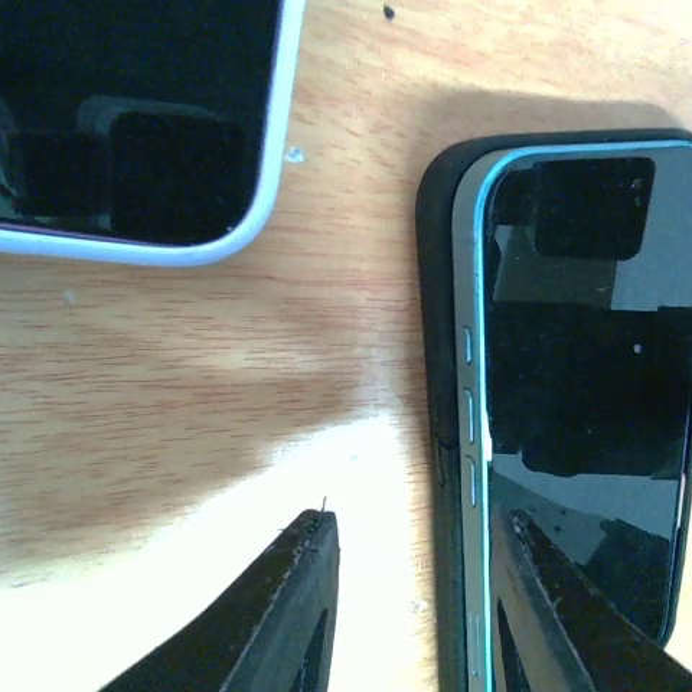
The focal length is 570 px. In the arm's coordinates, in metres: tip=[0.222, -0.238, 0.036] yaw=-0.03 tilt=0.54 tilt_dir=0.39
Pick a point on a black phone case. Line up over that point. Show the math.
Black phone case: at (441, 361)
Where the gripper would land: (350, 472)
Offset right in the image ~ 0.015 m
Offset up in the image ~ 0.024 m
Image right, in the arm's axes = (cos(yaw), sin(yaw)) = (cos(-0.03), sin(-0.03)) = (1.000, -0.030)
Image up, in the arm's axes = (-sin(yaw), cos(yaw)) = (0.030, 1.000)
Move = offset right * image right + offset up * image up = 0.015 * (1.000, -0.030) + 0.024 * (0.030, 1.000) = (0.016, 0.024) m
New position = tip + move = (0.222, -0.238) + (0.016, 0.024) = (0.238, -0.214) m
Distance to move = sqrt(0.016**2 + 0.024**2) = 0.029 m
Lined up already (within 0.02 m)? 0.029 >= 0.02, so no
